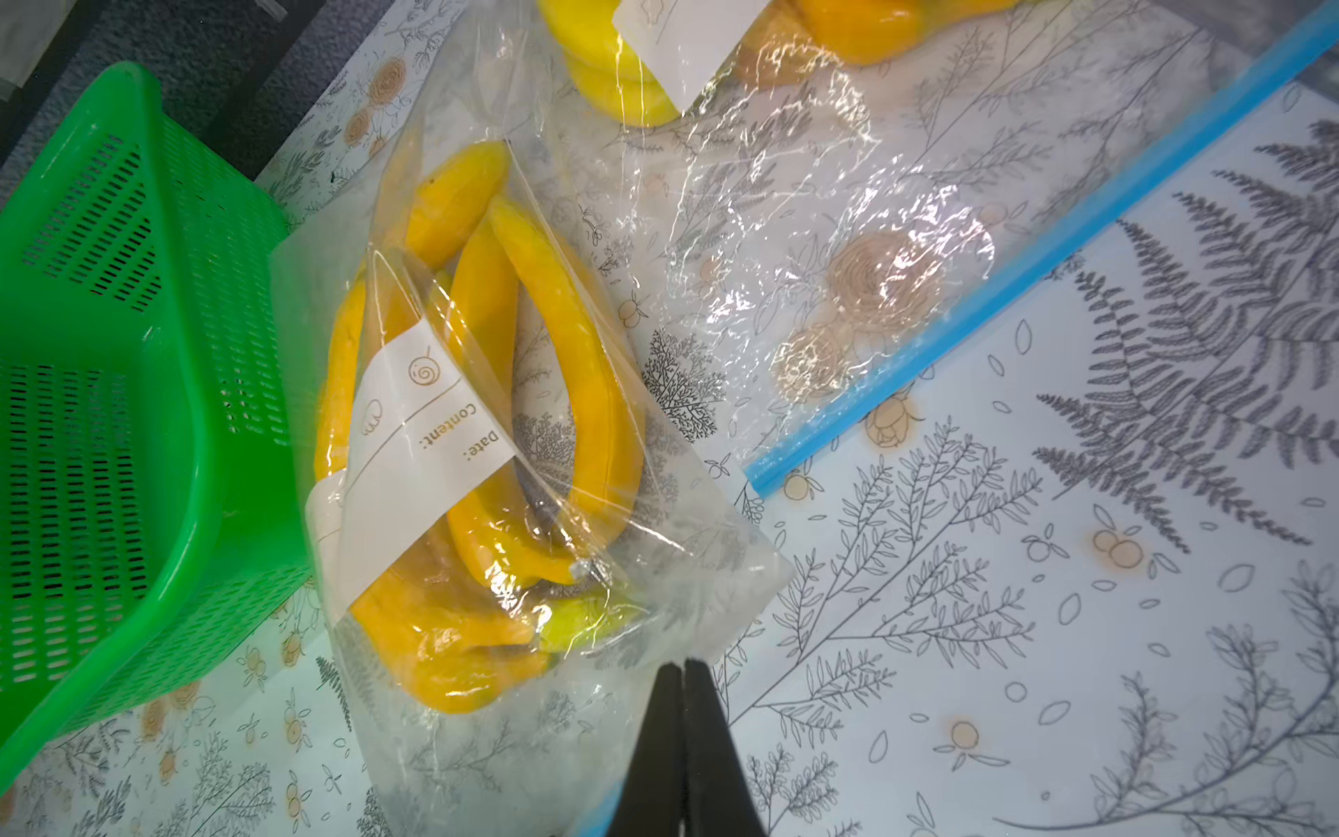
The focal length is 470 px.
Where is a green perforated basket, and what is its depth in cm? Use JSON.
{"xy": [150, 518], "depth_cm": 36.2}
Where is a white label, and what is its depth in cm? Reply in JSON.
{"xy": [681, 36], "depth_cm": 19.7}
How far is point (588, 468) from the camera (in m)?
0.199
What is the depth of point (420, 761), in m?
0.242
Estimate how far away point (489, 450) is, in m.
0.179
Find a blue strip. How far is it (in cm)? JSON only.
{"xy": [1169, 146], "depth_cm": 16.9}
